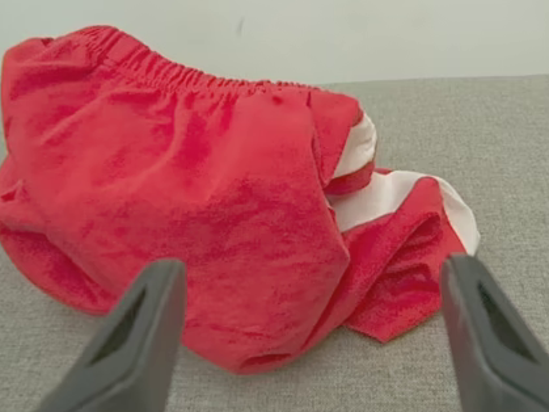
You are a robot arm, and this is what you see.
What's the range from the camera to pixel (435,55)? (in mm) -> About 655 millimeters.
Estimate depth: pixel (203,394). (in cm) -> That's 23.4 centimeters.
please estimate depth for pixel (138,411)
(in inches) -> 3.4 inches, roughly.
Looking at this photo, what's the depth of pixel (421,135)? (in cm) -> Looks like 37.7 centimeters.
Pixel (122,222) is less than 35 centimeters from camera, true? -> Yes
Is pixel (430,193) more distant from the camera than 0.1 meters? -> Yes
